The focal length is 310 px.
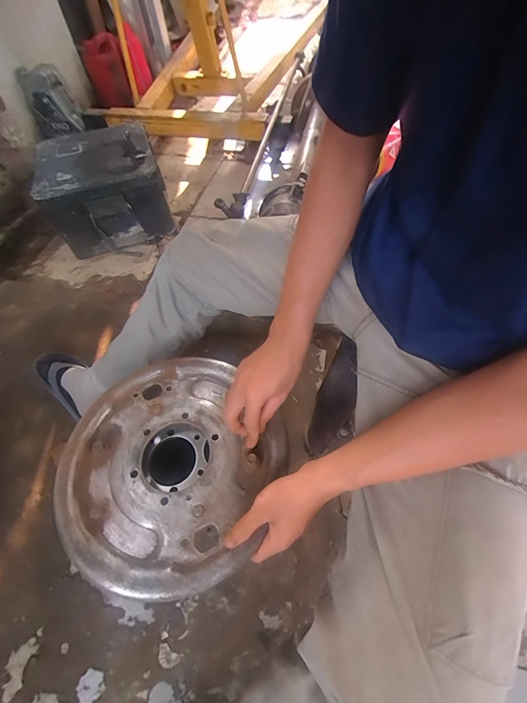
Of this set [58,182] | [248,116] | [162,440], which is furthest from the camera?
[248,116]

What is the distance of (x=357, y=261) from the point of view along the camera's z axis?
384 mm

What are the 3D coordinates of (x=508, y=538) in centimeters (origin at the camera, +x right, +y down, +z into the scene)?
(20.4, 15.5, 25.8)

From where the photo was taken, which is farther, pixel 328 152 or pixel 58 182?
pixel 58 182

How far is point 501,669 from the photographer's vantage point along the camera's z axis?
8.91 inches

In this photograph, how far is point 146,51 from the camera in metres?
1.613

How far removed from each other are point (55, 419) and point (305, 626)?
0.681 metres

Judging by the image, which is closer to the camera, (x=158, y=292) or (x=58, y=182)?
(x=158, y=292)

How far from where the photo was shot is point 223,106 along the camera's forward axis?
170.1 centimetres

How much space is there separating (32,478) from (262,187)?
1348 mm

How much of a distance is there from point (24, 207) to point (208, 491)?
4.130 ft

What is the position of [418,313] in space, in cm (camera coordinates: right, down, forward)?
(15.1, -3.7, 30.2)

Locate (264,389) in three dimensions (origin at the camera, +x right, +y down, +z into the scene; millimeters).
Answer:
(1, 45, 368)

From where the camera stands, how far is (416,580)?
261 millimetres

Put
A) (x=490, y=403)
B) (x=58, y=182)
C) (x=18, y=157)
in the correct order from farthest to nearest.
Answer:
(x=18, y=157) → (x=58, y=182) → (x=490, y=403)

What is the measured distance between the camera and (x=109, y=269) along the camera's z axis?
103.6 centimetres

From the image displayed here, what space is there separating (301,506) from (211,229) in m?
0.445

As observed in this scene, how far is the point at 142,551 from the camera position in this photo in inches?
14.18

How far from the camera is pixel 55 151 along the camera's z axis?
3.281ft

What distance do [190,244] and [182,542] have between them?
441 millimetres

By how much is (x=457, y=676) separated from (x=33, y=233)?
4.695ft

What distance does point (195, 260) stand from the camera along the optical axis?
532mm

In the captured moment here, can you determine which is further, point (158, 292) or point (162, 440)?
point (158, 292)
